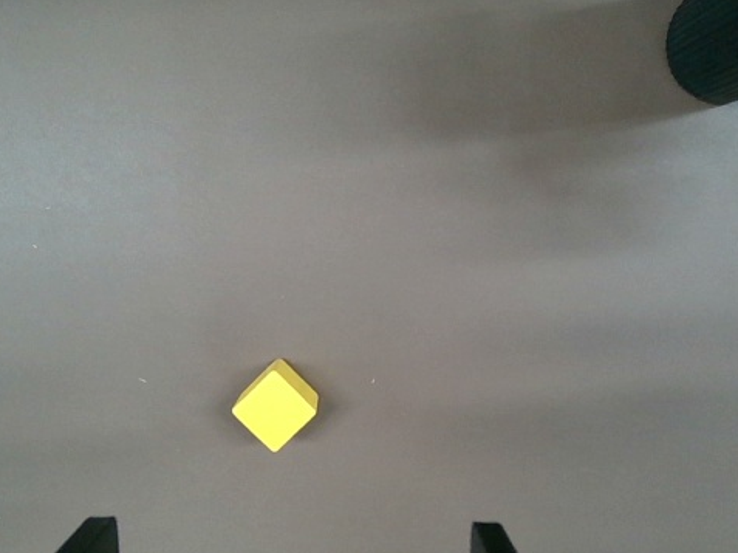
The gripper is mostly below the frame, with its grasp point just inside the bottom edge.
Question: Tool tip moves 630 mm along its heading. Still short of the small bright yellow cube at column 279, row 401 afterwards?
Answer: No.

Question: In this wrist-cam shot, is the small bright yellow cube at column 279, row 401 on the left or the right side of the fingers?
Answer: Left.

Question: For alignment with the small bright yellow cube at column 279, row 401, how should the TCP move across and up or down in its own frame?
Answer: Left 33 mm and down 39 mm.

